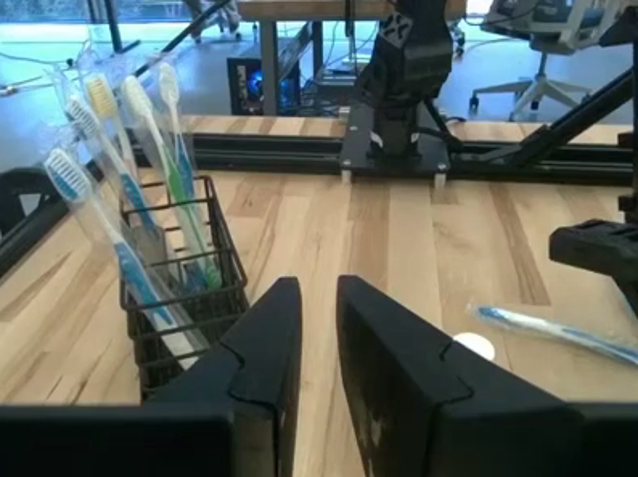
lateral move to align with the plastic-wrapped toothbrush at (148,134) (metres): 0.11 left
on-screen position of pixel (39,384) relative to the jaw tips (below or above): below
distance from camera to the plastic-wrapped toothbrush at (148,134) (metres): 0.39
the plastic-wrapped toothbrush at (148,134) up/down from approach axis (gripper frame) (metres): 0.03 down
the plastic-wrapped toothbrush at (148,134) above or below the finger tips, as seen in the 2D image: above
